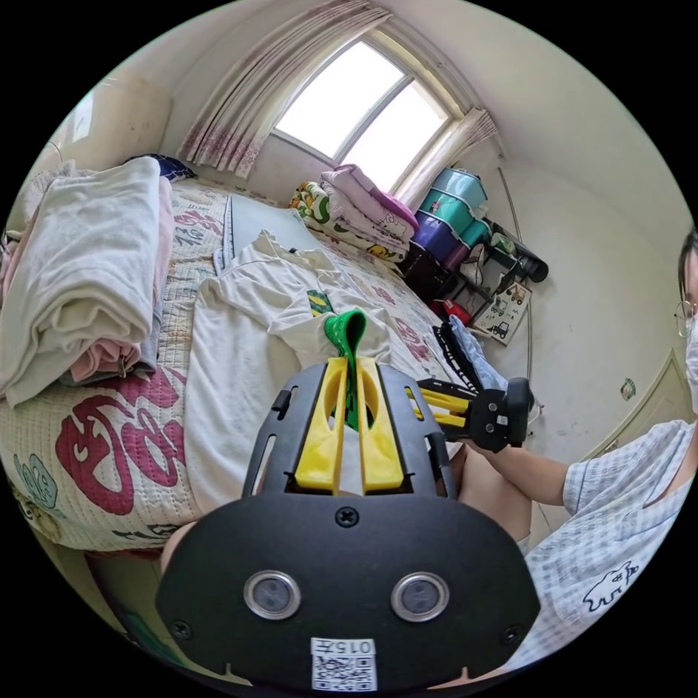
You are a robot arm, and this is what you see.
<question>Could you estimate how far the surface at (372, 373) is from the camera? (in centimetres) Number only.</question>
<answer>10.6</answer>
<question>Estimate depth: the surface at (511, 343). (in centimetres) Number only.</question>
<answer>188.9</answer>
<question>Find the distance between the surface at (368, 451) and the camera. (in centimetres) Number only.</question>
<answer>6.9</answer>
